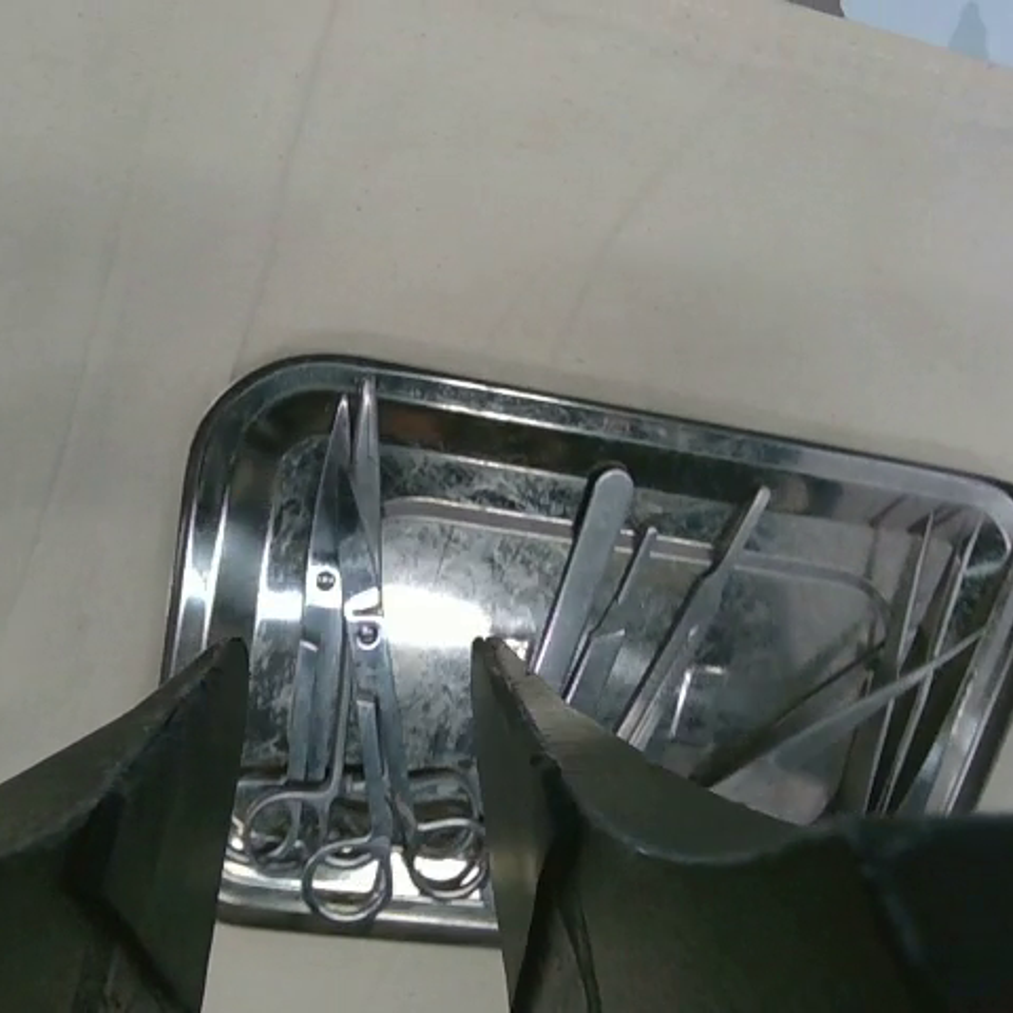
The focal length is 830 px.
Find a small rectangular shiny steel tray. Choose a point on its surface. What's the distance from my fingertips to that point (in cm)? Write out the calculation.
Where the fingertips would meet: at (360, 649), depth: about 14.8 cm
Small rectangular shiny steel tray: at (807, 623), depth: about 23.8 cm
Forward = object depth - fingertip depth = 23.8 - 14.8 = 9.0 cm
Right of the fingertips: about 12.5 cm
Down from the fingertips: about 0.8 cm
Straight-line distance = sqrt(forward^2 + right^2 + down^2) = sqrt(9.0^2 + 12.5^2 + 0.8^2) = 15.4 cm
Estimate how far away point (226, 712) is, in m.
0.121
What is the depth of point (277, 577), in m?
0.219
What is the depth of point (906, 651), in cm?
24.3
